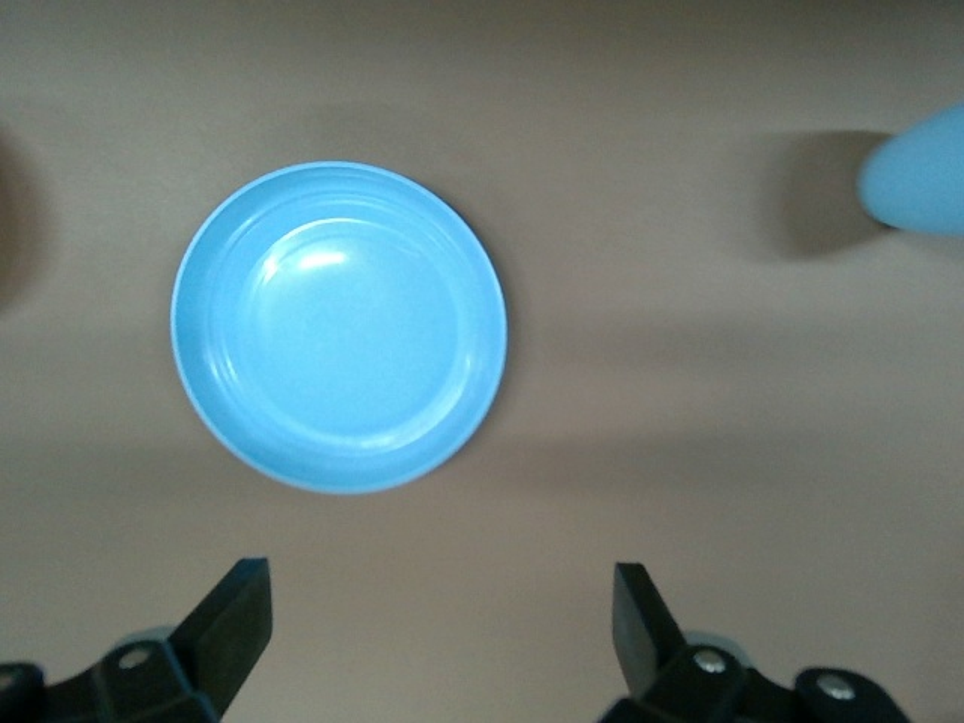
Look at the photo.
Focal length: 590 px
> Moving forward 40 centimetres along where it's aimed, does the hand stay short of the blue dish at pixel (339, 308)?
no
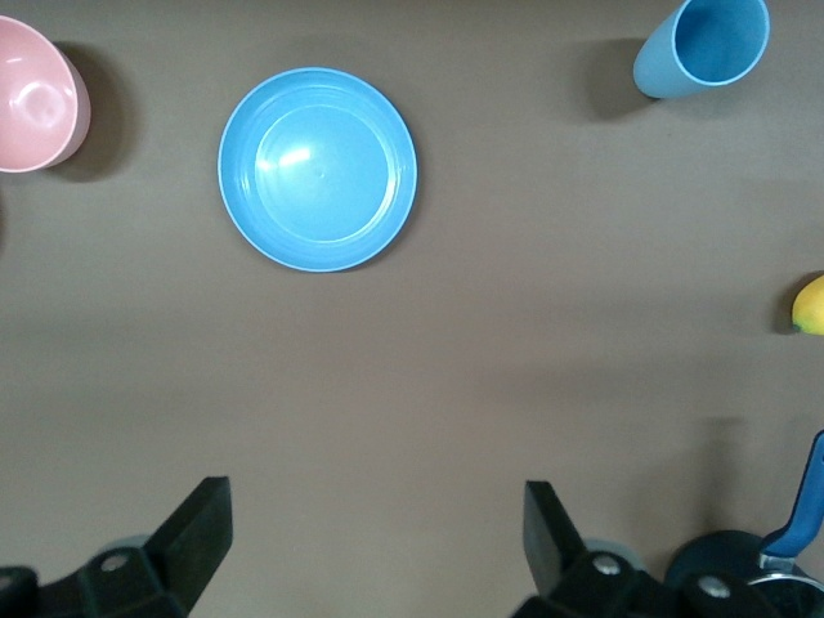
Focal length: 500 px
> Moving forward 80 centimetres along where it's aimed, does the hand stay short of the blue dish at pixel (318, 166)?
no
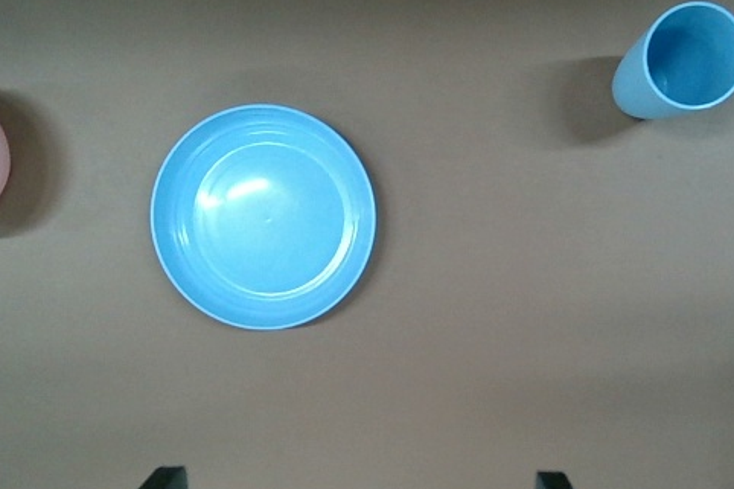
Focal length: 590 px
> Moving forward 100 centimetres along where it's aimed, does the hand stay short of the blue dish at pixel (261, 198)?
no
